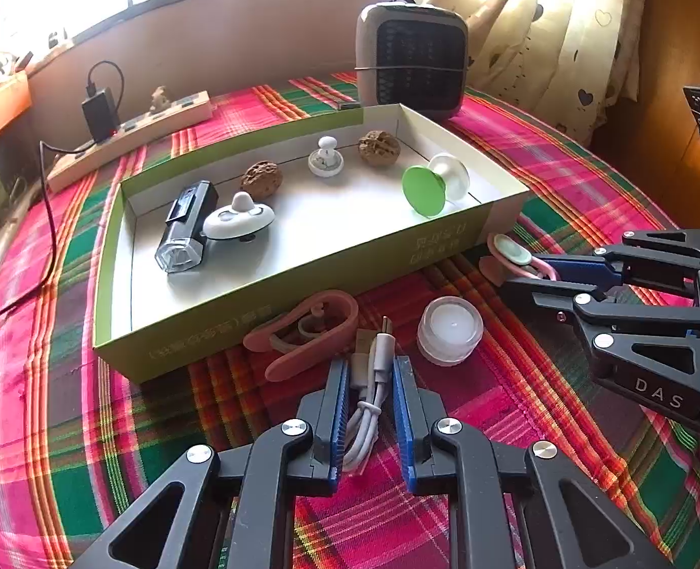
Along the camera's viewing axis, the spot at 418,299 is 15.5 cm out.
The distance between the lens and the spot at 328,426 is 7.8 cm.
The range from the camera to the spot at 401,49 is 23.2 cm.
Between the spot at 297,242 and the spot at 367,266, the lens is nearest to the spot at 367,266.
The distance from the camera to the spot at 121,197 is 17.2 cm.
